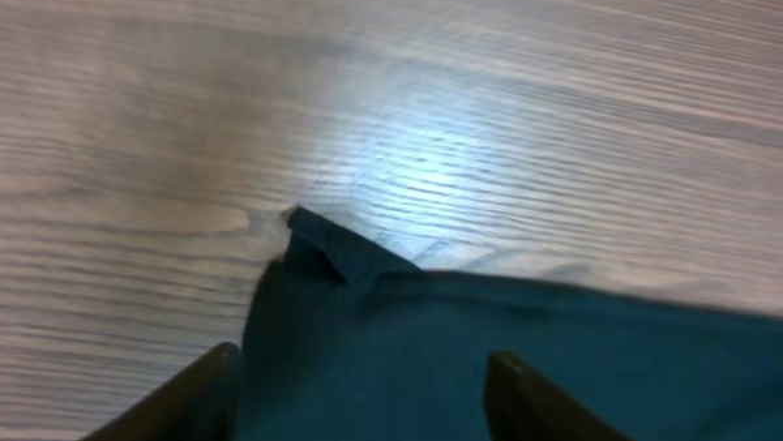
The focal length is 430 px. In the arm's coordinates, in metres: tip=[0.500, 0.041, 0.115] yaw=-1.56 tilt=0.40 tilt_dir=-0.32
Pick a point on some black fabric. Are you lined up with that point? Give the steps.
Black fabric: at (375, 333)
Spot straight below the gripper: (332, 262)
Offset right in the image: about 0.023 m
Offset up in the image: about -0.038 m
Image right, in the arm's axes = (cos(yaw), sin(yaw)) = (cos(-1.56), sin(-1.56)) = (0.011, -1.000)
Image up, in the arm's axes = (-sin(yaw), cos(yaw)) = (1.000, 0.011)
Move = offset right * image right + offset up * image up = 0.023 * (0.011, -1.000) + (-0.038) * (1.000, 0.011) = (-0.038, -0.023) m
Goal = tip + move = (0.500, 0.041) + (-0.038, -0.023) = (0.462, 0.018) m
Length of the move = sqrt((-0.038)^2 + (-0.023)^2) = 0.044 m
Lined up (within 0.02 m)? 0.044 >= 0.02, so no
